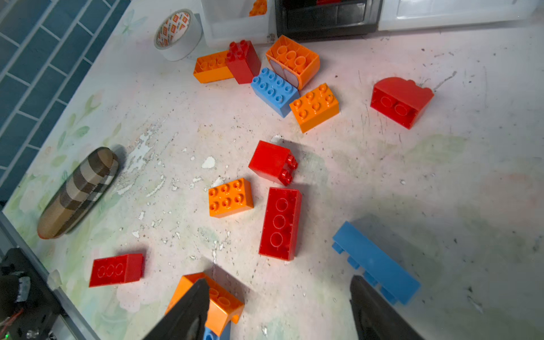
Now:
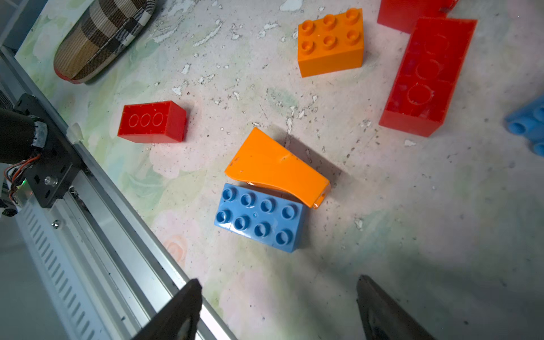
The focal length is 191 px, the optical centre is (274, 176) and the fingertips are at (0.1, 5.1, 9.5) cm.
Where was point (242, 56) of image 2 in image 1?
[179, 203]
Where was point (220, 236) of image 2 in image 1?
out of view
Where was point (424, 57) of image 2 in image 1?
[276, 213]
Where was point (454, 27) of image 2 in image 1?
[288, 193]
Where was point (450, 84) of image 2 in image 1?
[290, 232]
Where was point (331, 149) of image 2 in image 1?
[242, 272]
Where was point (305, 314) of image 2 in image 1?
out of view
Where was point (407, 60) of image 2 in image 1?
[267, 216]
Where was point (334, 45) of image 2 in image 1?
[229, 204]
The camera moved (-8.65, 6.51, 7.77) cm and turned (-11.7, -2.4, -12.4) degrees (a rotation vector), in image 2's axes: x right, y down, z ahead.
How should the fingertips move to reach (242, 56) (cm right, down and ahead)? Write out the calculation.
In image 1: (179, 203)
Lens distortion: small, but non-square pixels can throw off triangulation
Depth ≈ 19.2 cm
Right of the camera ≈ -3.3 cm
Down from the camera ≈ -11.2 cm
From the fingertips = (right, down, depth) − fingertips = (-3.3, -11.2, 19.2) − (0.1, 5.1, 9.5) = (-3.4, -16.3, 9.7) cm
Would the fingertips close on that exact spot? no
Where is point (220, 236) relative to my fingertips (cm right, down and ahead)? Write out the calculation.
In image 1: out of view, so can't triangulate
Depth ≈ 16.6 cm
Right of the camera ≈ -4.7 cm
Down from the camera ≈ 4.9 cm
From the fingertips = (right, down, depth) − fingertips = (-4.7, 4.9, 16.6) − (0.1, 5.1, 9.5) = (-4.8, -0.2, 7.1) cm
Would the fingertips close on that exact spot? no
